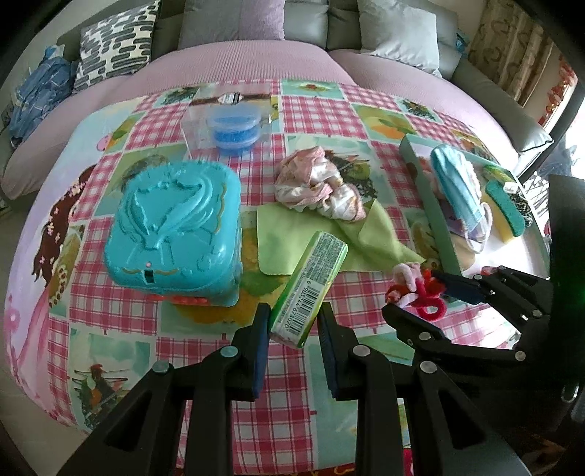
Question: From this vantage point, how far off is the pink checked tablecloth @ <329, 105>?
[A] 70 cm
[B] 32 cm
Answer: [B]

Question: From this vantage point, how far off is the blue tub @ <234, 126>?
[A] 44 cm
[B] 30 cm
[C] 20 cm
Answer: [C]

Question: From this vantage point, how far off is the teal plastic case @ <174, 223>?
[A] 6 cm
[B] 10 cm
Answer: [B]

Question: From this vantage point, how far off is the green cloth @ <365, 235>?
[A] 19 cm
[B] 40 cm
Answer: [A]

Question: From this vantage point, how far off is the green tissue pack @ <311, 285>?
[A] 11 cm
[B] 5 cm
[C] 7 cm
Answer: [A]

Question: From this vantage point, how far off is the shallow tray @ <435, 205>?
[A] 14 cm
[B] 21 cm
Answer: [B]

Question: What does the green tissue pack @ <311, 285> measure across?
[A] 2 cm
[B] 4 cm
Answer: [A]

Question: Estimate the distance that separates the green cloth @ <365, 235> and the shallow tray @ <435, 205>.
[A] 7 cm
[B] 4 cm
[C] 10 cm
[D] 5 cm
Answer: [C]

